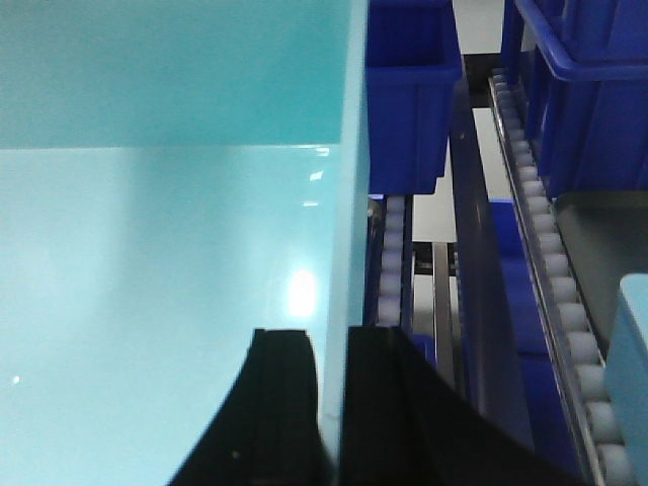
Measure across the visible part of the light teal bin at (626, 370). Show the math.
True size ≈ 13.1 cm
Edges: (626, 276), (626, 444)
Apparent size = 444 − 276 = 168 px
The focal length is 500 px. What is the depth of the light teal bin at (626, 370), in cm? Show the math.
Depth = focal length × true size / apparent size = 500 × 13.1 / 168 = 39.0 cm
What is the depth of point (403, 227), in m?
0.600
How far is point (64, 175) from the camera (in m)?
0.239
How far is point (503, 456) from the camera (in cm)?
7.2
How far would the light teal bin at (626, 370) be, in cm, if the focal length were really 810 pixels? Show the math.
Depth = focal length × true size / apparent size = 810 × 13.1 / 168 = 63.2 cm
